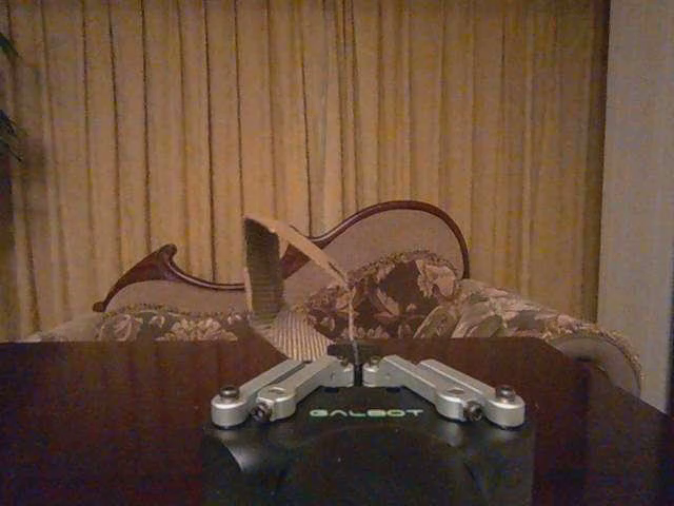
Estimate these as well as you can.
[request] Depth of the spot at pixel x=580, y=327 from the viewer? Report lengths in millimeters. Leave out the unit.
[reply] 1035
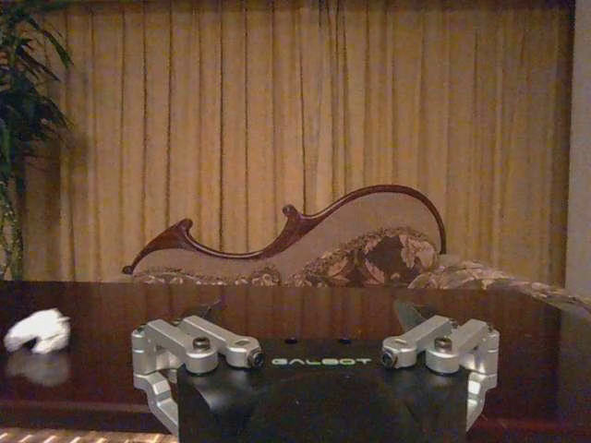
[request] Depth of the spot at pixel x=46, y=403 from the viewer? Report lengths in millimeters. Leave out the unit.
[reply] 306
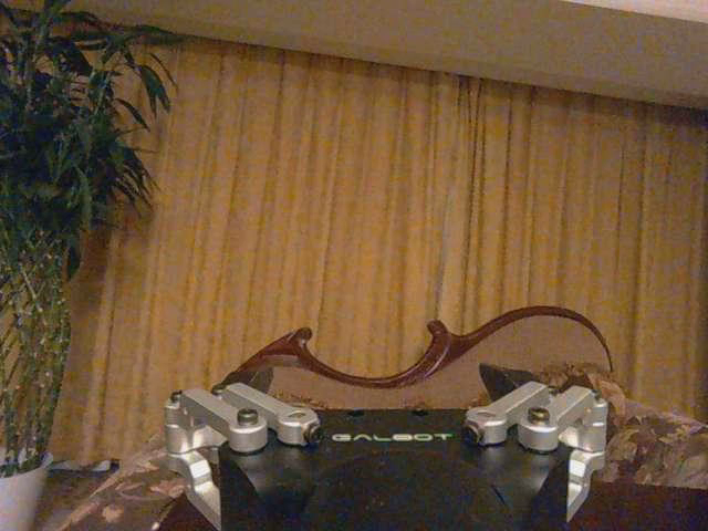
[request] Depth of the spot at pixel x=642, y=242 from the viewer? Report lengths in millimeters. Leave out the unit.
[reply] 2514
